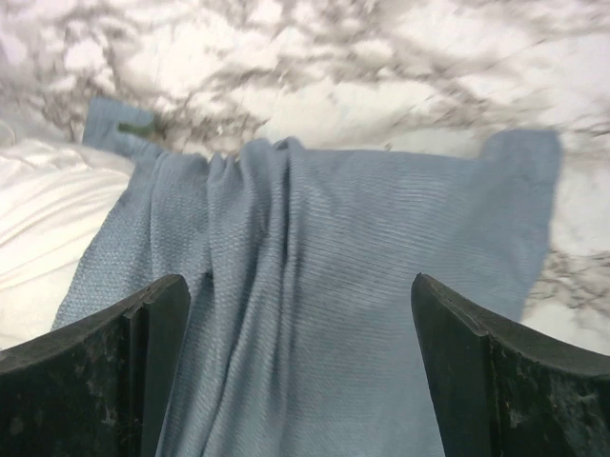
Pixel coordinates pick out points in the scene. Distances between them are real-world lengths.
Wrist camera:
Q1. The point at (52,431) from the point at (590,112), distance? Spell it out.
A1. Forty-seven centimetres

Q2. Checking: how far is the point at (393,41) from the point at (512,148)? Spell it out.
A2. Sixteen centimetres

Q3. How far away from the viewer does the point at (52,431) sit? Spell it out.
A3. Seven centimetres

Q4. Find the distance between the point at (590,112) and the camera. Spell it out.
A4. Thirty-eight centimetres

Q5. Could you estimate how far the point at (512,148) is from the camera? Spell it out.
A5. Thirty-seven centimetres

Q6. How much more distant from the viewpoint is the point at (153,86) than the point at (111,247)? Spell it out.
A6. Twenty-three centimetres

